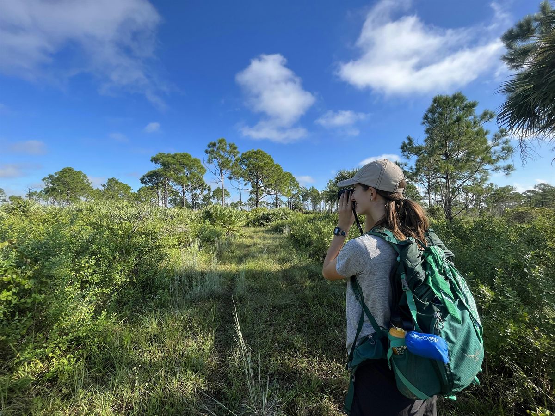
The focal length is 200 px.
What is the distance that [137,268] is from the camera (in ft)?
10.5

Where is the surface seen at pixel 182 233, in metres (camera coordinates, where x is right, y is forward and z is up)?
(-2.96, 6.31, -0.79)

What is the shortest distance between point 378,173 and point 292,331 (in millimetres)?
2285

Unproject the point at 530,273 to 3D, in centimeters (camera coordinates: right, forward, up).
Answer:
(233, 186, -61)

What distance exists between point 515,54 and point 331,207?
12814mm

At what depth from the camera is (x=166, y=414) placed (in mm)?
1542

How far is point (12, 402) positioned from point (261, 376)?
1827 millimetres

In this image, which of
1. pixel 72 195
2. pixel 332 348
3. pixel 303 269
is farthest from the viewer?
pixel 72 195

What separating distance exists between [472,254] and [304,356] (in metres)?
2.68

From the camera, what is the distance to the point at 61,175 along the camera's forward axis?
110 feet

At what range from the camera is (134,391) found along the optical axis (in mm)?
1646

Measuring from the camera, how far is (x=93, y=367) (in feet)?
6.07

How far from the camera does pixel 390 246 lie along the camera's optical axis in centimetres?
100

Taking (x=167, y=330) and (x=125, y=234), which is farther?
(x=125, y=234)

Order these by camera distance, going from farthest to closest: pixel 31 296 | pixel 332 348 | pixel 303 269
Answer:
pixel 303 269
pixel 332 348
pixel 31 296

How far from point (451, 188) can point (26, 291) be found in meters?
14.6

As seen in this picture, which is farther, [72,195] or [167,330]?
[72,195]

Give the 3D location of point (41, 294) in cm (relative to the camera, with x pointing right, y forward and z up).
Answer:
(-212, 181, -77)

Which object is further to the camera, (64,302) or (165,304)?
(165,304)

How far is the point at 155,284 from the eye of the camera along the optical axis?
3197mm

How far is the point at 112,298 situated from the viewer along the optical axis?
8.13 feet

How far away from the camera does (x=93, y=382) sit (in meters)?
1.70

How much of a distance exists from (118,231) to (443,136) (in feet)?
48.0
